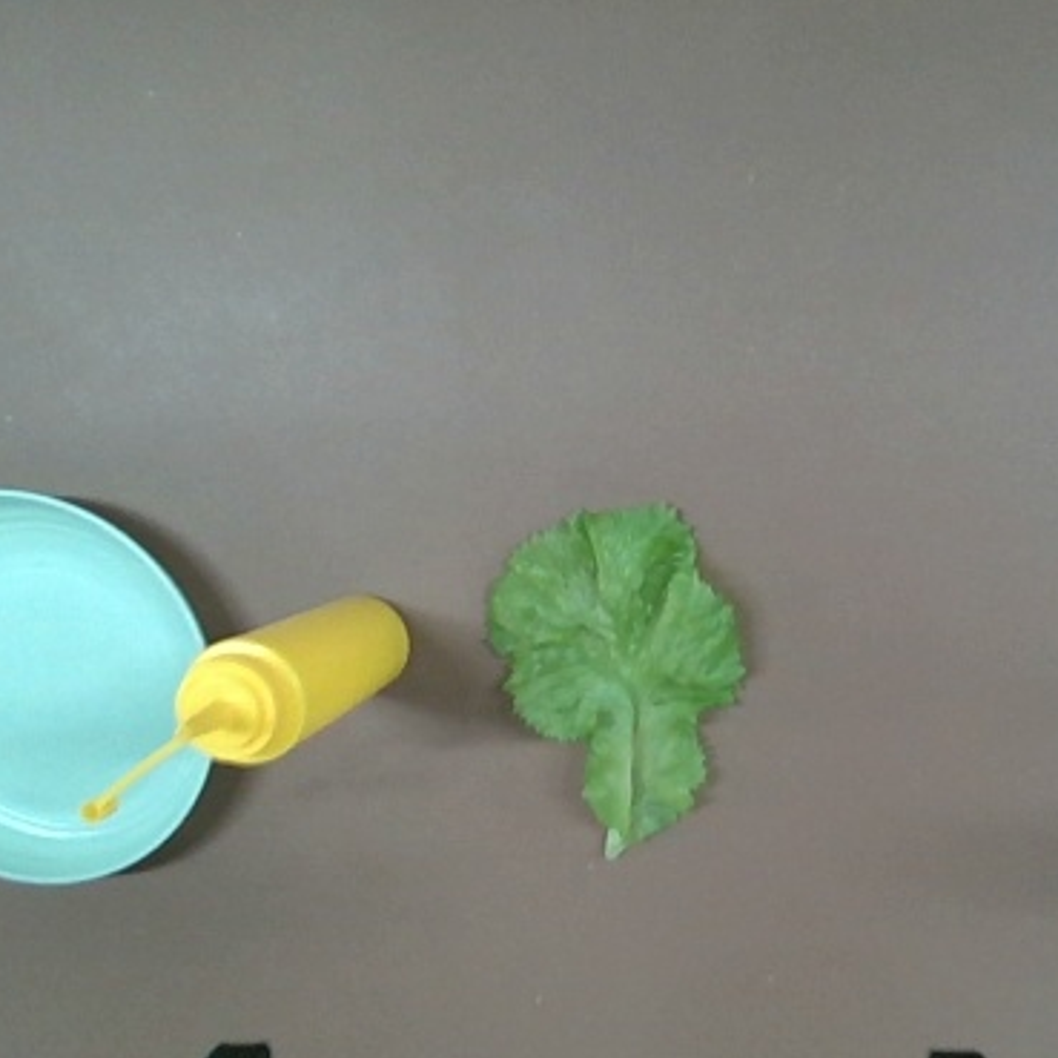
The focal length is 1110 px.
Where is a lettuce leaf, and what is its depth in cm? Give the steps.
Location: (617, 646)
Opposite edges: (553, 528), (696, 795)
Span in pixels = sqrt((696 - 553)^2 + (795 - 528)^2) = 303 px
Actual span: about 14.6 cm
Distance = focal length * actual span / span in pixels = 1110 * 14.6 / 303 = 53.5 cm
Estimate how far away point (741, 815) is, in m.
0.55
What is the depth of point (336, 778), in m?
0.56
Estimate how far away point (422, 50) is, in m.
0.49
